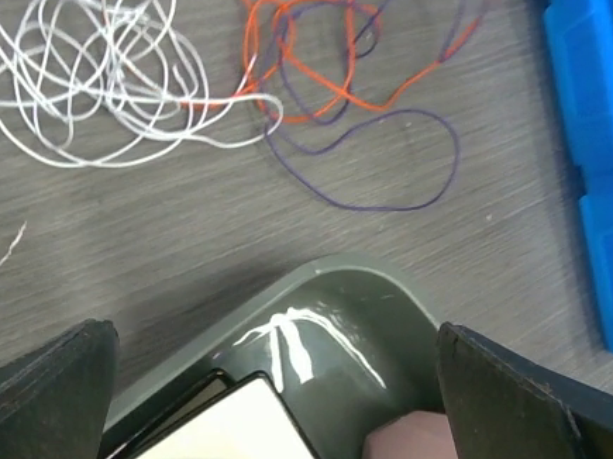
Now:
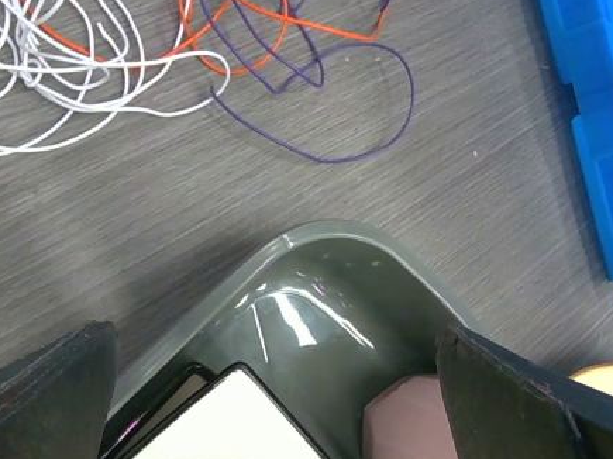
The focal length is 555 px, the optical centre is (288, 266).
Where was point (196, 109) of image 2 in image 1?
[249, 143]
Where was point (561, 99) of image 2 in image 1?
[571, 178]
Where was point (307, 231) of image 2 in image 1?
[331, 262]
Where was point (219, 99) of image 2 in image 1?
[269, 139]
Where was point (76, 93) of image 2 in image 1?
[148, 121]
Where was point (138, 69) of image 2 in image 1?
[202, 108]
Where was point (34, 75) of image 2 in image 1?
[117, 101]
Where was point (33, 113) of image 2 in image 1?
[109, 134]
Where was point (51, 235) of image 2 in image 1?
[108, 240]
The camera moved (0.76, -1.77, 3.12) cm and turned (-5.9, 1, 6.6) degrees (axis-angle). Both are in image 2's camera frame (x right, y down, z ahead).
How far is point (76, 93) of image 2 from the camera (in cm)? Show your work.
Same point in image 1: (148, 121)
Lens distortion: small
With the camera's turn undone = (148, 121) rotated by (5.9, -1, -6.6) degrees = (113, 76)
Shift in x = 113 − 76 = 37 px
Pixels from centre = 113 − 288 = -175 px
Depth = (focal length × move right − pixels from centre × move ahead) ÷ shift = (555 × 0.76 − (-175) × 3.12) ÷ 37 = (421.8 − (-546)) ÷ 37 = 967.8 ÷ 37 = 26.2 cm
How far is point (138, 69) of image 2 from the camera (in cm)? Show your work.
Same point in image 1: (202, 108)
Lens distortion: small
With the camera's turn undone = (202, 108) rotated by (5.9, -1, -6.6) degrees = (167, 56)
Shift in x = 167 − 138 = 29 px
Pixels from centre = 167 − 288 = -121 px
Depth = (focal length × move right − pixels from centre × move ahead) ÷ shift = (555 × 0.76 − (-121) × 3.12) ÷ 29 = (421.8 − (-377.52)) ÷ 29 = 799.32 ÷ 29 = 27.6 cm
